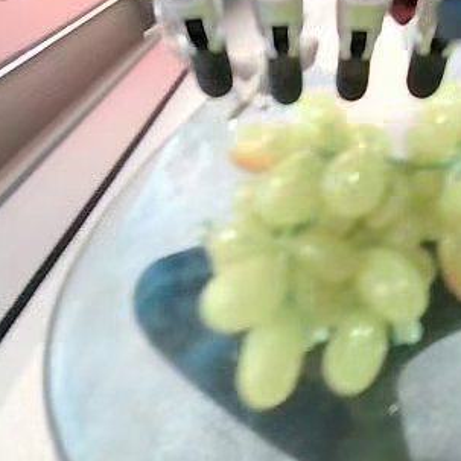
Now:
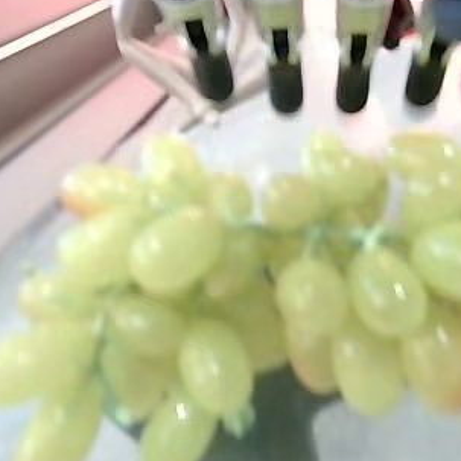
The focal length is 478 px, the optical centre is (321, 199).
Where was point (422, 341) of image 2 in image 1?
out of view
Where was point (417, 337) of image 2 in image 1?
out of view
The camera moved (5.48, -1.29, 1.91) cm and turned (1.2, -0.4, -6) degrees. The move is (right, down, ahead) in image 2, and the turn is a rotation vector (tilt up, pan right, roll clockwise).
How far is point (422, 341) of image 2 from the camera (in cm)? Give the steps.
Same point in image 1: out of view, so can't triangulate
Depth ≈ 11.7 cm
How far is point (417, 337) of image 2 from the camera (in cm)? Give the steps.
Same point in image 1: out of view, so can't triangulate
Depth ≈ 11.8 cm
